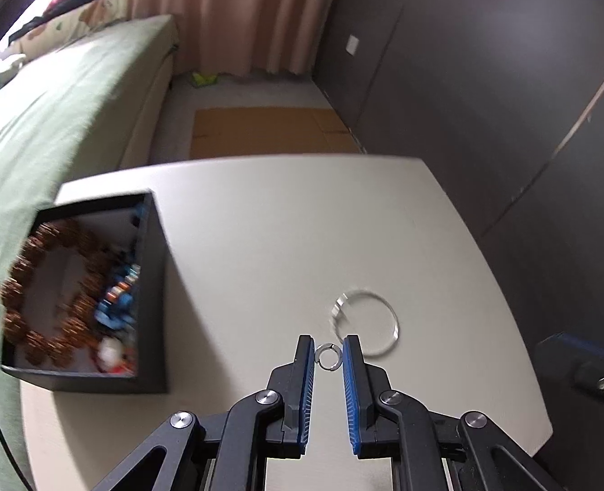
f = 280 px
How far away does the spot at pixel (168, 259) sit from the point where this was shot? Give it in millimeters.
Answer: 187
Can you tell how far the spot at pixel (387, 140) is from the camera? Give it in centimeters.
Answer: 90.8
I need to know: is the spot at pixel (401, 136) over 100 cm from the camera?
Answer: No.
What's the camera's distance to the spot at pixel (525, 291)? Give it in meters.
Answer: 0.459
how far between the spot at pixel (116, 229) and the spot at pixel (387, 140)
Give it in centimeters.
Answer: 93.1
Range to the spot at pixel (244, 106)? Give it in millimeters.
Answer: 1161
